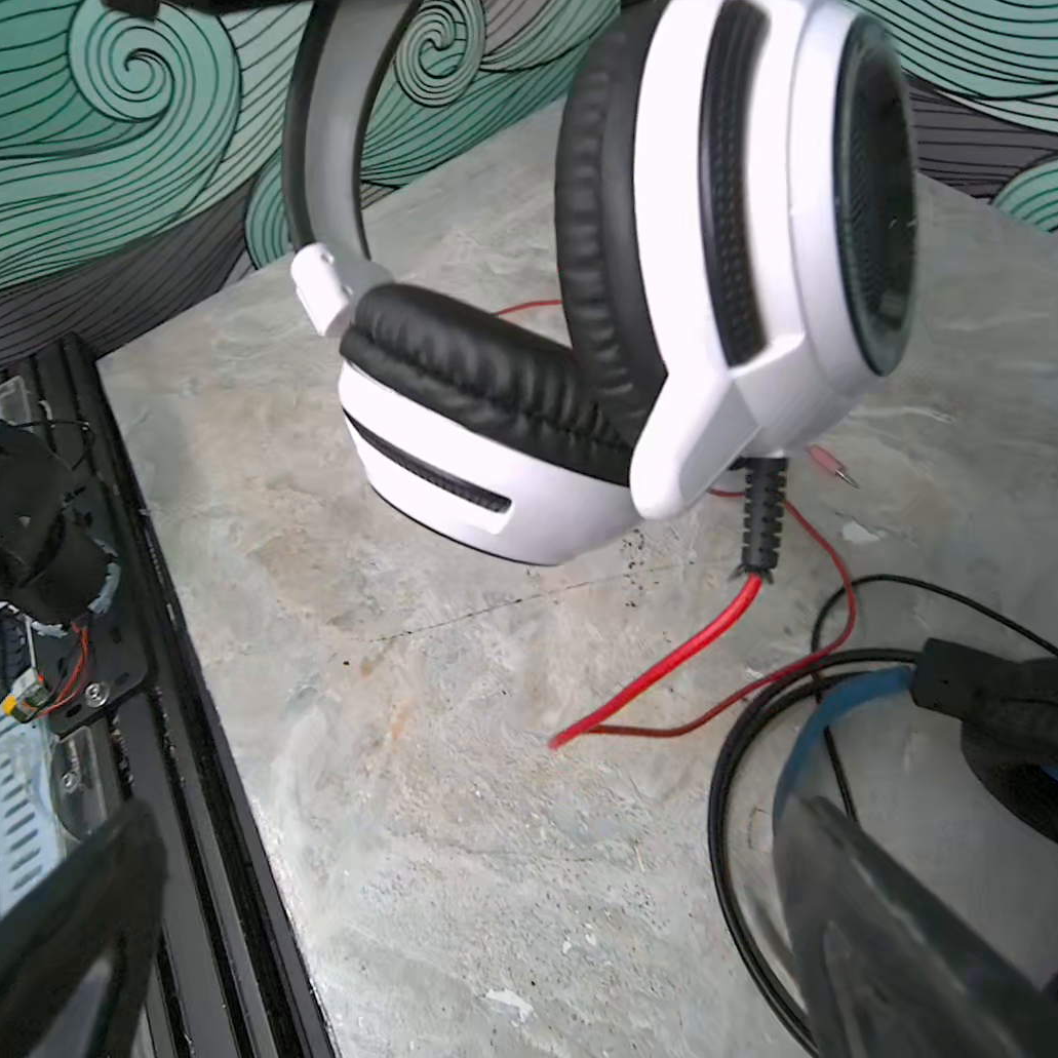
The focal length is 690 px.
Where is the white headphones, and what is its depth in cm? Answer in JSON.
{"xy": [732, 135], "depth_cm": 12.8}
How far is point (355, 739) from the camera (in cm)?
42.7
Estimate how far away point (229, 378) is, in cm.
64.0
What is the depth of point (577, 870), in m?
0.36
